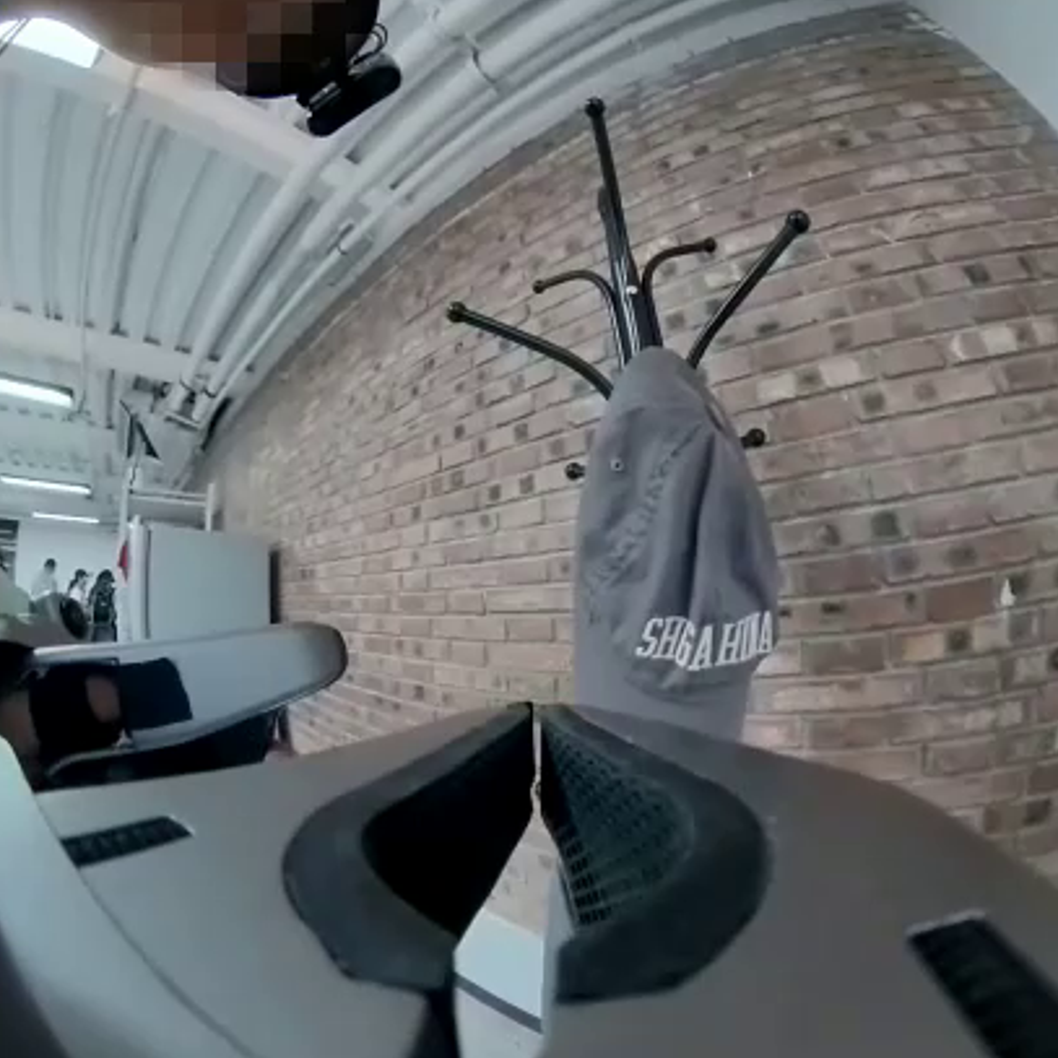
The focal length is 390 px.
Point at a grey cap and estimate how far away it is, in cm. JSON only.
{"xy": [674, 552], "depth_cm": 18.8}
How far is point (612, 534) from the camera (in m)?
0.216
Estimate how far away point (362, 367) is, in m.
1.279
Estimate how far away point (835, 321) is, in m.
0.495
